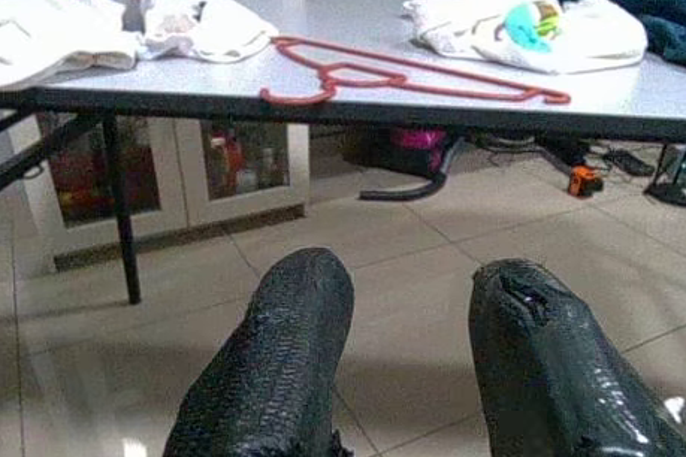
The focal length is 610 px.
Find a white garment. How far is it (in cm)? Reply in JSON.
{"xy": [461, 23], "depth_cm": 68.3}
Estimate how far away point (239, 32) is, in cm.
70.7
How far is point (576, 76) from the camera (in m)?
0.62
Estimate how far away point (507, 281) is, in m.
0.09
